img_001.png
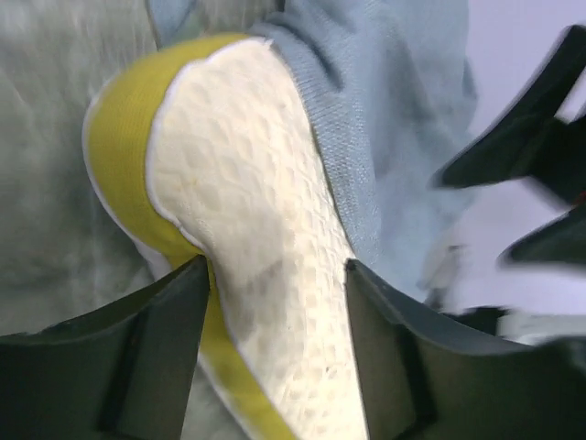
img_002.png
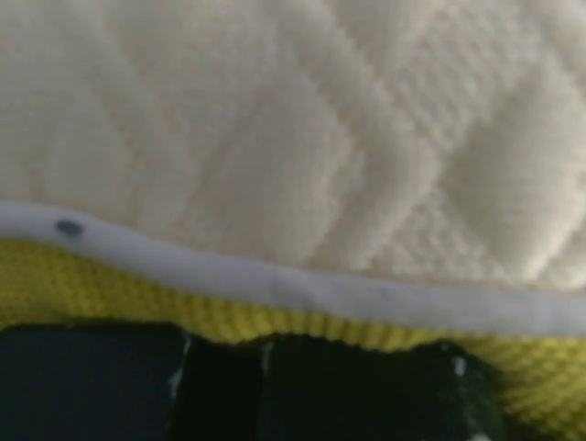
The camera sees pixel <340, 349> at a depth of 0.032 m.
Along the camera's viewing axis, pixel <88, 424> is 0.029 m out.
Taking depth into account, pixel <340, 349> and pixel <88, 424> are 0.022 m apart.
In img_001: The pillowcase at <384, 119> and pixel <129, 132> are 0.242 m apart.
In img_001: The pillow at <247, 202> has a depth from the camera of 0.155 m.
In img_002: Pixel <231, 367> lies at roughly 0.034 m from the camera.
